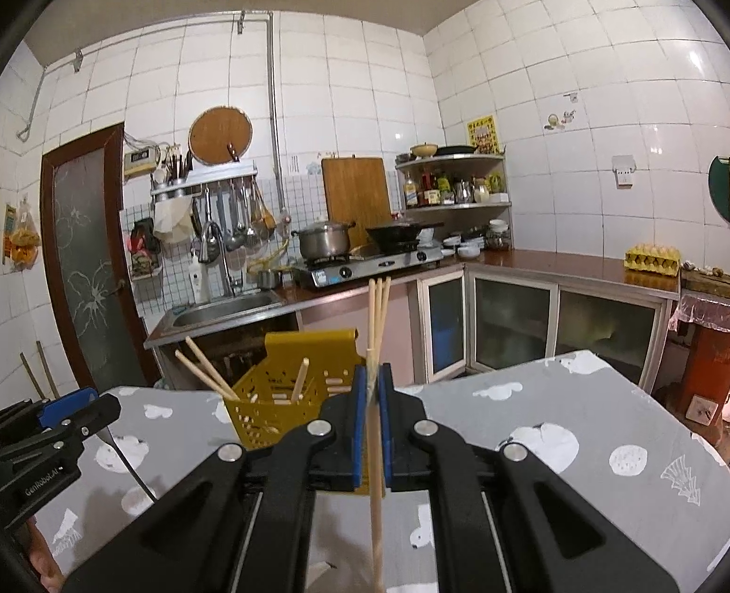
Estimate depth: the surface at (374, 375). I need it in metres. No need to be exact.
0.12
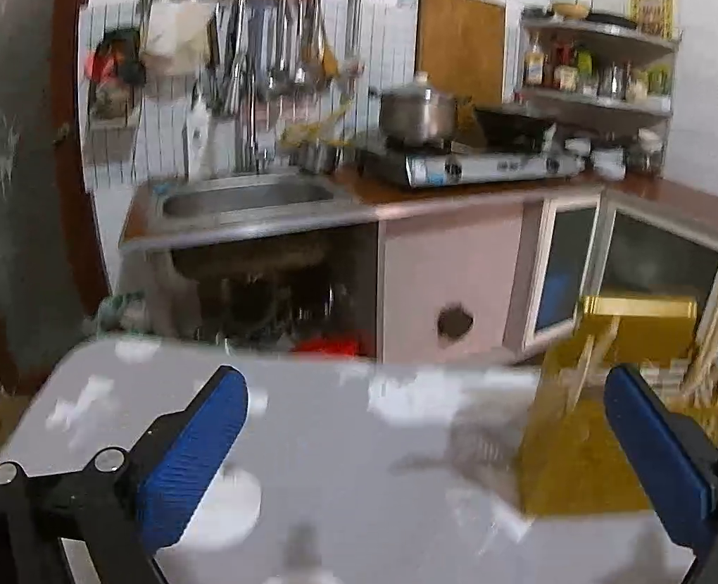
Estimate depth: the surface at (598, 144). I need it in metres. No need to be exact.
1.80
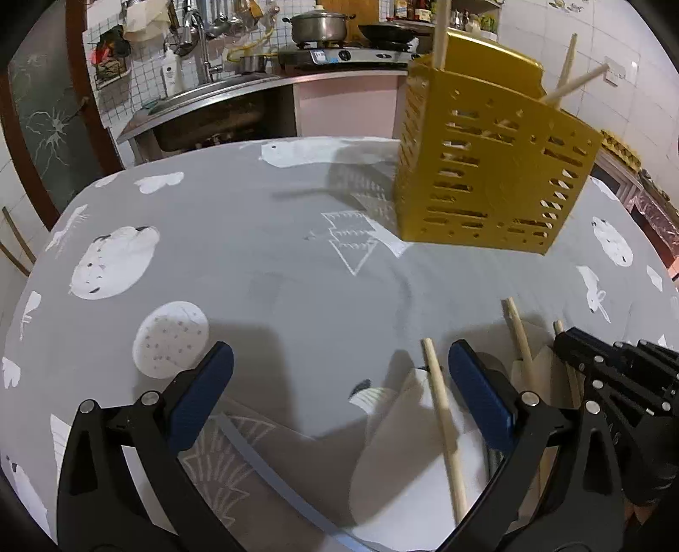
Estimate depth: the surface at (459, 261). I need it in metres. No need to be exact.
0.19
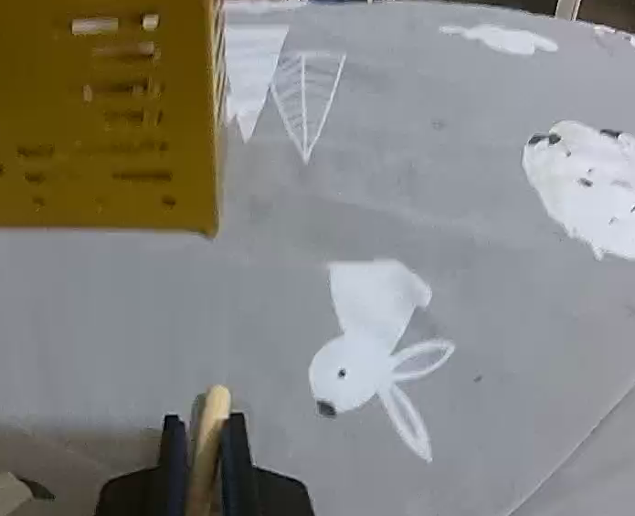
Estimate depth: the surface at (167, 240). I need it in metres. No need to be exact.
0.18
